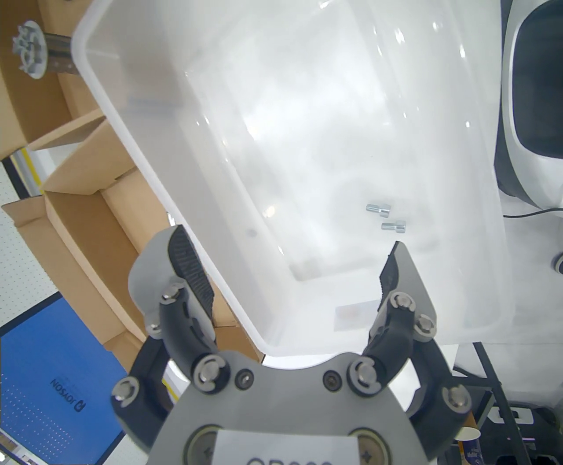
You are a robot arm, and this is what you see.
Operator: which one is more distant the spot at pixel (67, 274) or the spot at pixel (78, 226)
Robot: The spot at pixel (67, 274)
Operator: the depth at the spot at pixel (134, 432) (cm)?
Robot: 6 centimetres
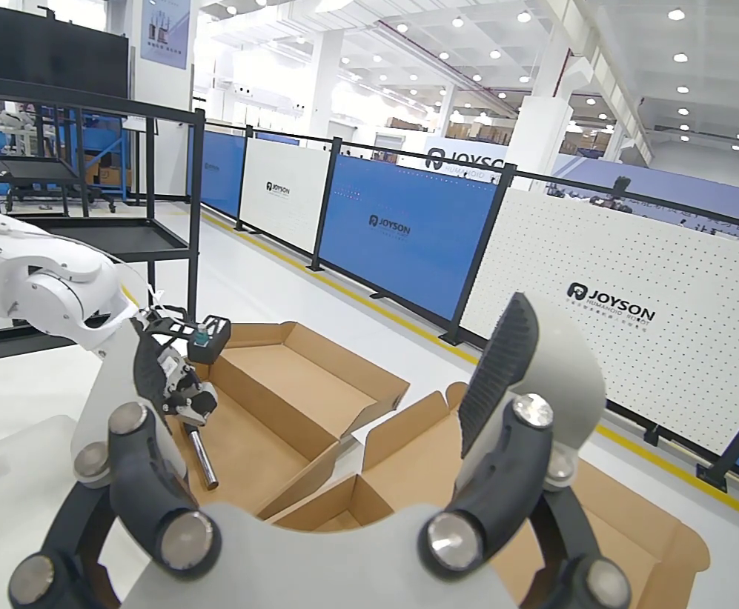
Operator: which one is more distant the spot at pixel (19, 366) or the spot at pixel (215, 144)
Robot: The spot at pixel (215, 144)
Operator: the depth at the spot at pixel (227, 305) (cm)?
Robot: 200 centimetres
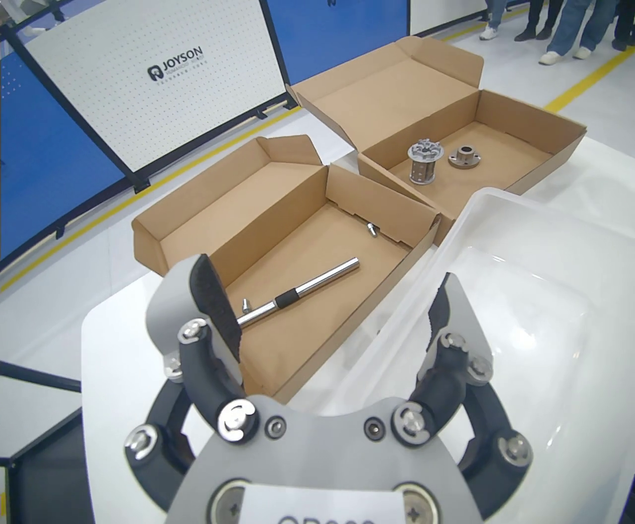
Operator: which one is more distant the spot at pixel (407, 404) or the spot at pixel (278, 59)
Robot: The spot at pixel (278, 59)
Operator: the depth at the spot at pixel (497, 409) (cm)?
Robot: 7 centimetres
